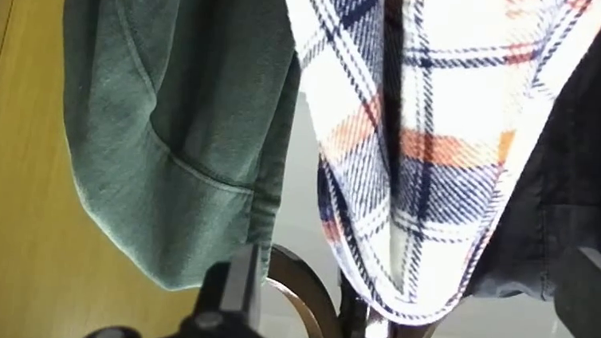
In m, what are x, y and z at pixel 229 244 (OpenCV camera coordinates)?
(-0.040, 0.042, 0.303)

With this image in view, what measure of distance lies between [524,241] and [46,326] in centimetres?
210.9

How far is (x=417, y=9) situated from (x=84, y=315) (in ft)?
7.134

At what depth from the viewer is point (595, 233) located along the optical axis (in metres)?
0.298

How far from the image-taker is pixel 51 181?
2.080 meters

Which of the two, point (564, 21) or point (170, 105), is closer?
point (564, 21)

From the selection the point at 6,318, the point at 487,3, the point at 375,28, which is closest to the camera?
the point at 487,3

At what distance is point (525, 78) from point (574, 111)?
0.134m

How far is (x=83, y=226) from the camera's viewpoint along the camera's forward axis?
2115 mm

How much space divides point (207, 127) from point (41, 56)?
2072mm

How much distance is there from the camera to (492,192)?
0.218m

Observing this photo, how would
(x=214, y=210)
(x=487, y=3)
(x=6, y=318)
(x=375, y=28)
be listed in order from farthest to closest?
(x=6, y=318), (x=214, y=210), (x=375, y=28), (x=487, y=3)

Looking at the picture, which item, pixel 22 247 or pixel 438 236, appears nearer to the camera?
pixel 438 236

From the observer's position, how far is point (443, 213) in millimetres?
219

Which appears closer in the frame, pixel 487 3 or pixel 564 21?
pixel 487 3

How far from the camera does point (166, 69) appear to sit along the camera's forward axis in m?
0.292

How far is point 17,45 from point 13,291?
91.7 cm

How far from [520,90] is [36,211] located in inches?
84.50

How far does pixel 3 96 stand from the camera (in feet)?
6.678

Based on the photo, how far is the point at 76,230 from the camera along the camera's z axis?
2105 mm

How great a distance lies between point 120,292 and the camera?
215.5cm

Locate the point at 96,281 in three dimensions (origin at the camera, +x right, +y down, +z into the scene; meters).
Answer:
(-0.799, 0.441, 2.122)

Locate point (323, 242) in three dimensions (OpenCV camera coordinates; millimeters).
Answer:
(107, 348, 2548)
